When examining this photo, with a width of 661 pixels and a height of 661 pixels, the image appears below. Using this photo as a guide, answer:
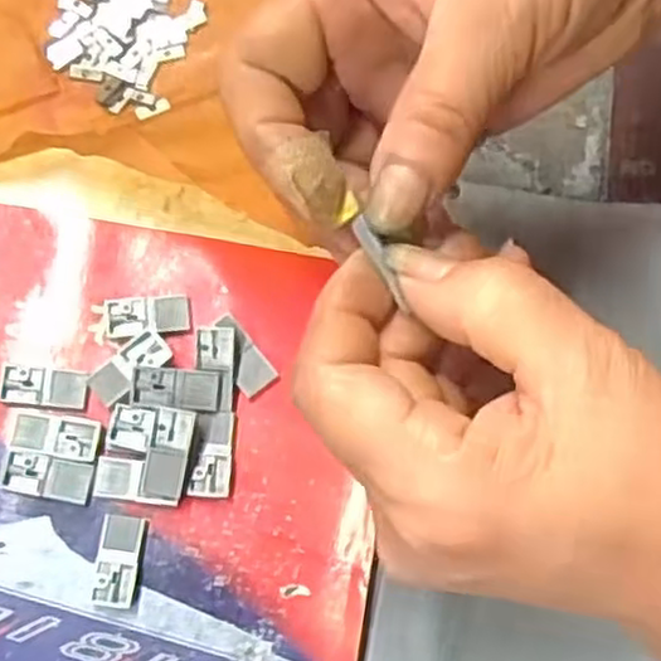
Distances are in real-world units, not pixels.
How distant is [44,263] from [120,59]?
0.083 meters

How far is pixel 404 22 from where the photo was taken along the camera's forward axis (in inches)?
8.71

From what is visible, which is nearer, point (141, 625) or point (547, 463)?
point (547, 463)

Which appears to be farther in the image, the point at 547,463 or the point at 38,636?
the point at 38,636

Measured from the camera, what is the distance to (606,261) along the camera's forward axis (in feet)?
0.985

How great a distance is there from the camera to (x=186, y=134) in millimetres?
290

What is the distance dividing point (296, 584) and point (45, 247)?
0.472ft

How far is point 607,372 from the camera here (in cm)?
18.9

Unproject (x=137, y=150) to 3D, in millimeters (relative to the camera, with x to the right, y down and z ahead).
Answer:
(-63, -58, 284)

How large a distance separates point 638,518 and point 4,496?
19.6 cm

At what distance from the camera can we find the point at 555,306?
0.193 m

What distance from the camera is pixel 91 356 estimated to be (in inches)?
11.50

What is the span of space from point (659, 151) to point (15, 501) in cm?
25.4

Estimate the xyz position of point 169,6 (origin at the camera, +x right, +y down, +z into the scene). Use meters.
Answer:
(-0.061, -0.122, 0.331)

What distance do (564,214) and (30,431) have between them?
0.638 feet

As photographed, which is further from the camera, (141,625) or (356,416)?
(141,625)

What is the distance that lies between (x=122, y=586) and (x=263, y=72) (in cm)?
15.9

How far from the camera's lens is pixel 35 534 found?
27.4cm

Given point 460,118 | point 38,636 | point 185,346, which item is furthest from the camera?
point 185,346

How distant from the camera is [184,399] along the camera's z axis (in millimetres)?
282

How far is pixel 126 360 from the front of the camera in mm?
285

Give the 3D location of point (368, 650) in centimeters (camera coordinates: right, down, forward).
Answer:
(1.2, 9.9, 26.5)

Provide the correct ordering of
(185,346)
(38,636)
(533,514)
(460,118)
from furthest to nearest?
(185,346)
(38,636)
(460,118)
(533,514)
